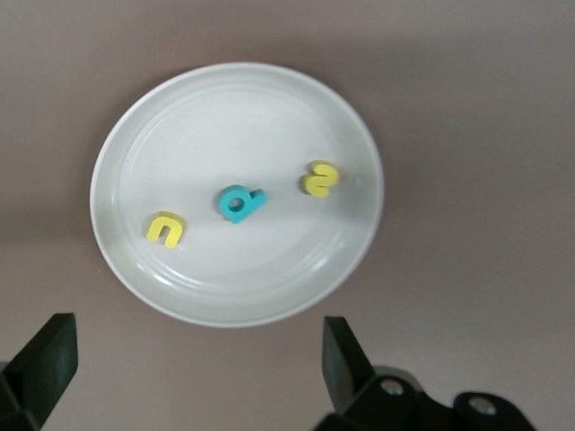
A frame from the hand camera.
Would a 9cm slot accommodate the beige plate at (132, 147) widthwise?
No.
